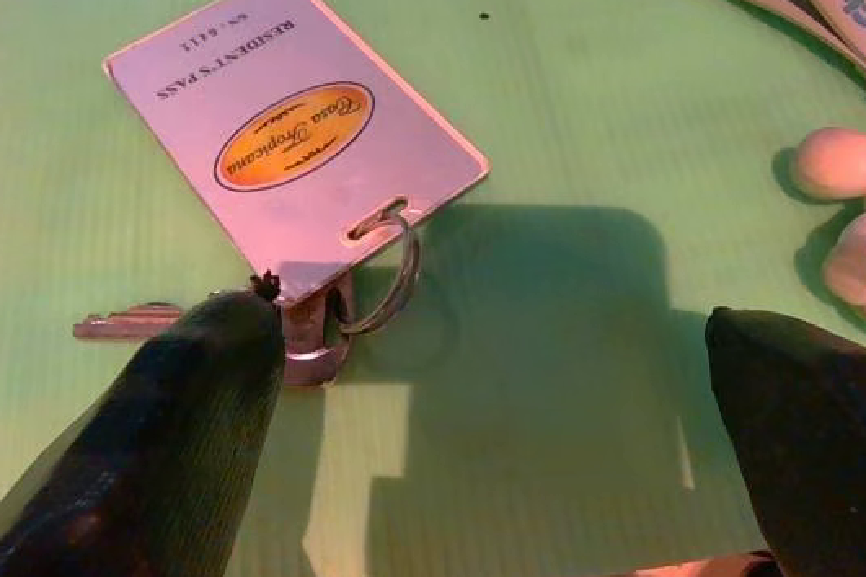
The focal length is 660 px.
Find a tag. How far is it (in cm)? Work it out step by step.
Location: (297, 136)
Opposite edges: (196, 191), (379, 55)
Span in the image = √((379 − 196)² + (191 − 55)²) = 228 px
Real span ≈ 5.0 cm
Depth = focal length × real span / span in the image = 660 × 5.0 / 228 = 14.5 cm
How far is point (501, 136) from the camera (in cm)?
13.8
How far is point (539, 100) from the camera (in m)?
0.14
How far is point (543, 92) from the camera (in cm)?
14.2
